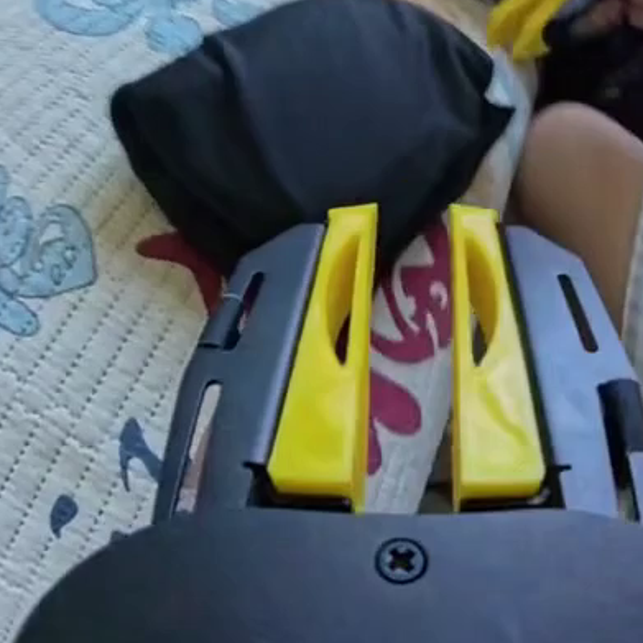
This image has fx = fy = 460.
Which has the larger distance to the camera, the spot at (582, 147) or the spot at (106, 137)?
the spot at (582, 147)
please estimate depth for the spot at (229, 111)
about 9.6 inches
What's the depth of the spot at (235, 115) in this frame?
about 9.6 inches
depth of the spot at (390, 494)
about 11.2 inches
Check whether the distance from the camera to the spot at (13, 362) is below 3 inches. Answer yes or no.
no
is the spot at (270, 395) further away than 1.7 inches from cam
Answer yes or no.
yes
